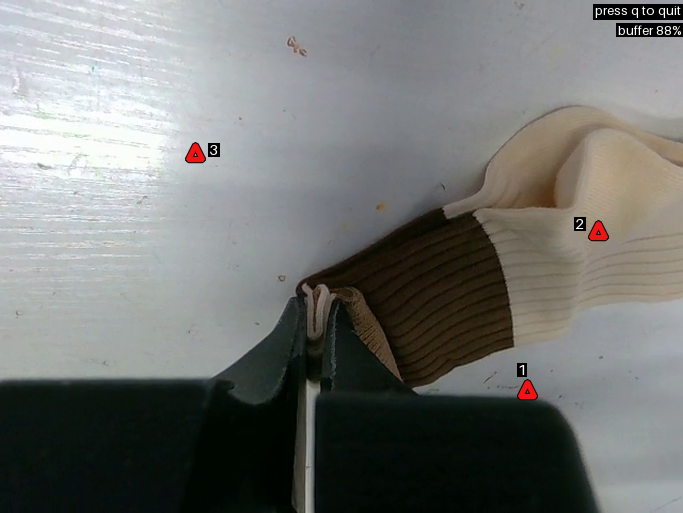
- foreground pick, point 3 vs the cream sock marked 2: point 3
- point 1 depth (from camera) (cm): 22
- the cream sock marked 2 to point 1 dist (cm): 11
